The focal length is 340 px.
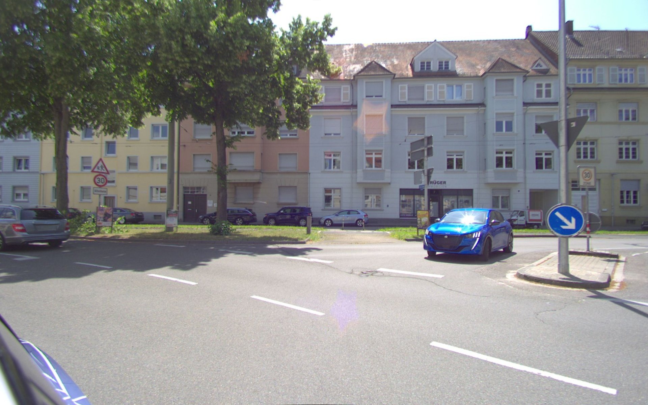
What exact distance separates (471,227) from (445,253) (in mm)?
1275

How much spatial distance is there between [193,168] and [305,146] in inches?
442

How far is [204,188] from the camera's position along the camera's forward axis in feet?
127

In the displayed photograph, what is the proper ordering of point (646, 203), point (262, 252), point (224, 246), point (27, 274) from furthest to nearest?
point (646, 203) > point (224, 246) > point (262, 252) > point (27, 274)

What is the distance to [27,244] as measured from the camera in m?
10.0

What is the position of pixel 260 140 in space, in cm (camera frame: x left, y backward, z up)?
(556, -3192, 562)

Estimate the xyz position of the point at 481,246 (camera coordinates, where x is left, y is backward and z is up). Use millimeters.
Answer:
(-4269, -8858, -1160)

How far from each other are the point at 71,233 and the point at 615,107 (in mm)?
40588

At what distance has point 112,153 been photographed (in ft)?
118

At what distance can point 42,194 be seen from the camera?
33888 millimetres

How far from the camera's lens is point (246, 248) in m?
10.9

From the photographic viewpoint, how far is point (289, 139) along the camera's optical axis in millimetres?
32267

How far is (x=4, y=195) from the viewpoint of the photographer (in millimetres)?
34332

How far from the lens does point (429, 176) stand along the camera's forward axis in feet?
52.3

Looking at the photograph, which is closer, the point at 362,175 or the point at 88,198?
the point at 362,175

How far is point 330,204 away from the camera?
105 feet

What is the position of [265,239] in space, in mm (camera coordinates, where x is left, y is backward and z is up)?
(2038, -12838, -1404)

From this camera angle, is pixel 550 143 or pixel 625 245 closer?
pixel 625 245

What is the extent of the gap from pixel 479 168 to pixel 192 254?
2835 cm

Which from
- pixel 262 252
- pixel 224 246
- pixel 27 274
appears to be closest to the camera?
pixel 27 274

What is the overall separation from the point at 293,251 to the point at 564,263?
7.24 metres

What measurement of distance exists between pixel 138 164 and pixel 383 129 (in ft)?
78.9

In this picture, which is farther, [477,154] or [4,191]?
[4,191]
